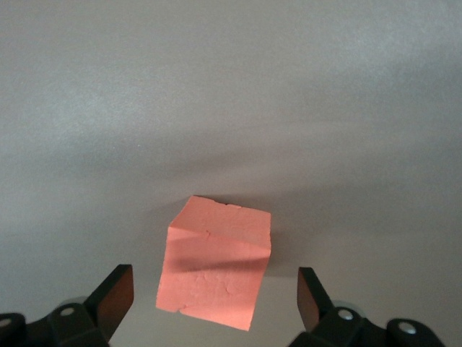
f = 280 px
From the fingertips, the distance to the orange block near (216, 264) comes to 10 mm.
